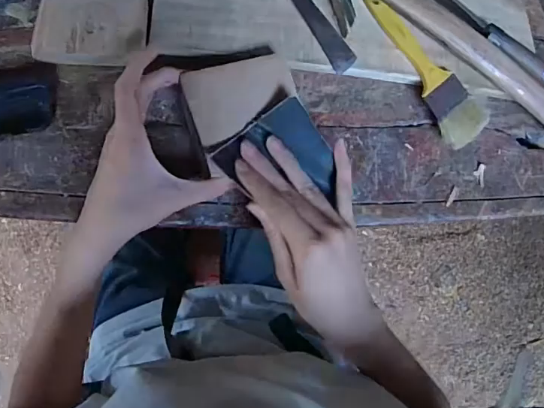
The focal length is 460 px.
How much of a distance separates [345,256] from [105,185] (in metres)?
0.19

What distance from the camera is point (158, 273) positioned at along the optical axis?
0.65 m

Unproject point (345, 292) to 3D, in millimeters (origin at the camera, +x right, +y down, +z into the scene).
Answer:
(56, 66, 338)

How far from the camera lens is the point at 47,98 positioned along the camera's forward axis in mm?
369

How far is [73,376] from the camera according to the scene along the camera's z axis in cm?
38.1

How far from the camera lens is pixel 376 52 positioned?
41.4 centimetres

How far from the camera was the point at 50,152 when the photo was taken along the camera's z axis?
1.207 feet

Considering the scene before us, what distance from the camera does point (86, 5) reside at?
351mm

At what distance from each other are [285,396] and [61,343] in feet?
0.64

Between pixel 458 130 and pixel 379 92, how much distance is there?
3.43 inches

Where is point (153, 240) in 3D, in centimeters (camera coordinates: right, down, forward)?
(-17.8, 5.7, 68.6)

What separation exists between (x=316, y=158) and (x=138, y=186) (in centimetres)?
14.2

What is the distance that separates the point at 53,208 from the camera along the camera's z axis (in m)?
0.37

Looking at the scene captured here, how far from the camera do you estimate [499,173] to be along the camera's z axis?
444 mm

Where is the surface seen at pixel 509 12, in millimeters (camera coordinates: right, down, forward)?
(296, -204, 461)

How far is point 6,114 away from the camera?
36.0 centimetres
